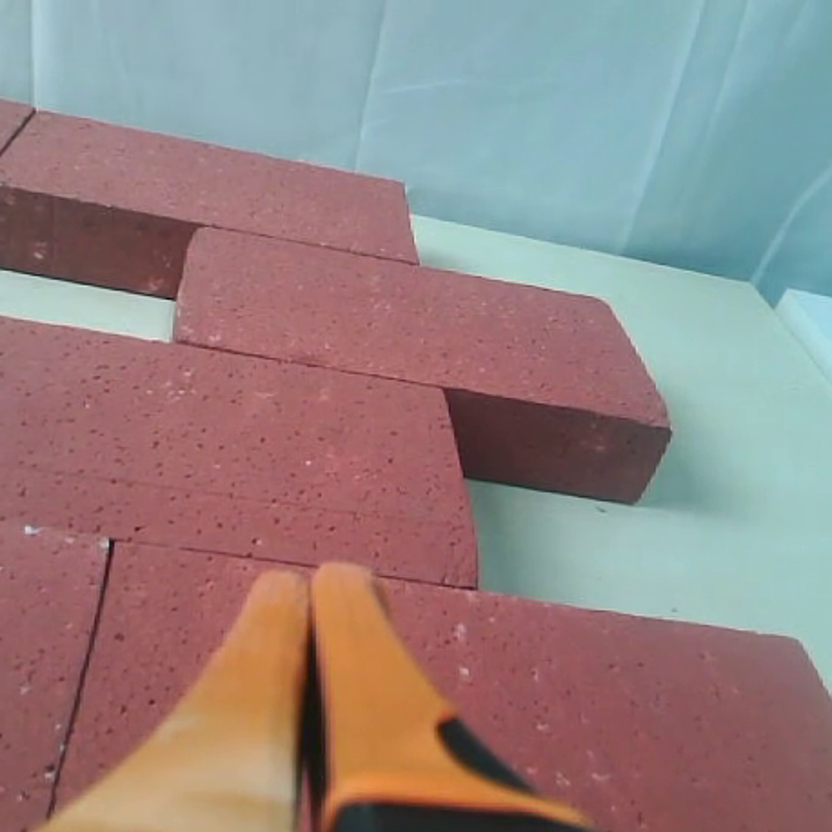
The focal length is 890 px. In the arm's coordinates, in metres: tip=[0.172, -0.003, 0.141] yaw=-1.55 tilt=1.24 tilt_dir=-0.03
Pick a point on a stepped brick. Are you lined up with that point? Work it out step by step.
Stepped brick: pixel (431, 344)
Going straight down, the gripper lands: below the image
Error right in the image: about 0.082 m
Error up in the image: about 0.277 m
Image right, in the arm's axes = (cos(yaw), sin(yaw)) = (cos(-1.55), sin(-1.55)) = (0.021, -1.000)
Image up, in the arm's axes = (-sin(yaw), cos(yaw)) = (1.000, 0.021)
Move = error right * image right + error up * image up = 0.082 * (0.021, -1.000) + 0.277 * (1.000, 0.021) = (0.279, -0.076) m
New position = tip + move = (0.172, -0.003) + (0.279, -0.076) = (0.451, -0.079) m
Length of the move = sqrt(0.279^2 + (-0.076)^2) = 0.289 m
Lined up (within 0.02 m)? 0.289 >= 0.02, so no
